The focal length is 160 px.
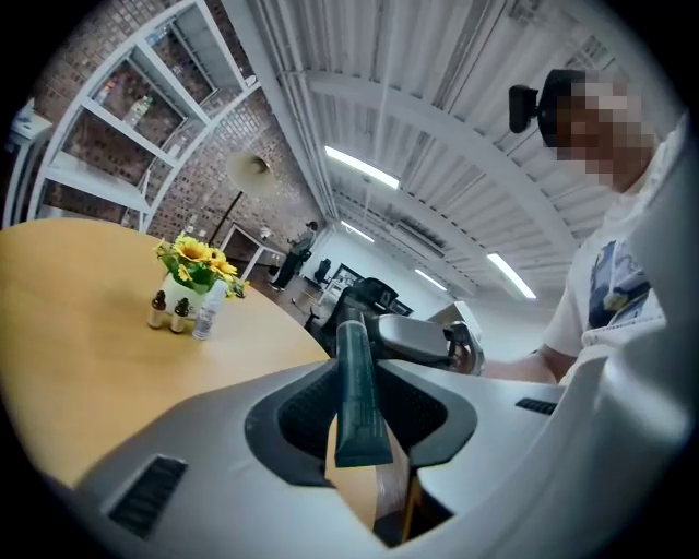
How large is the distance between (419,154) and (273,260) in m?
4.095

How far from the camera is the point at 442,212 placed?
9.121 feet

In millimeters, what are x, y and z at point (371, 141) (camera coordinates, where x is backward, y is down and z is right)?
(-2200, -2142, 302)

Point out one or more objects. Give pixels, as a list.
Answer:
- dark tube (355, 393)

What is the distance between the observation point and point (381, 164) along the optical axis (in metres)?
2.578

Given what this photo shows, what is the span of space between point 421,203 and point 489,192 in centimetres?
131.4

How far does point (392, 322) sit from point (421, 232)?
4.350 m

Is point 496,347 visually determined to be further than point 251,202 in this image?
Yes

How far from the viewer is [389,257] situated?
16.971ft

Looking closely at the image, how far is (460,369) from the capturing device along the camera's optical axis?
13.8 cm

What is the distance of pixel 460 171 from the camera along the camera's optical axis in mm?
1771

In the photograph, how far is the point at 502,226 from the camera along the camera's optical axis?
2.022 meters

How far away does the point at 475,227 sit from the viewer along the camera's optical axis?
2515mm

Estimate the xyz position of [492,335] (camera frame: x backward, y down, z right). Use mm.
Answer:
(-3119, 1447, 3315)

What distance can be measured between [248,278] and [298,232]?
8.030 ft

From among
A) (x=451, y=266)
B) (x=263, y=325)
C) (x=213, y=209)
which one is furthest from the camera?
(x=451, y=266)

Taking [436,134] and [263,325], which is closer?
[263,325]

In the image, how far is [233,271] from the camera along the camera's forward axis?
0.363 metres
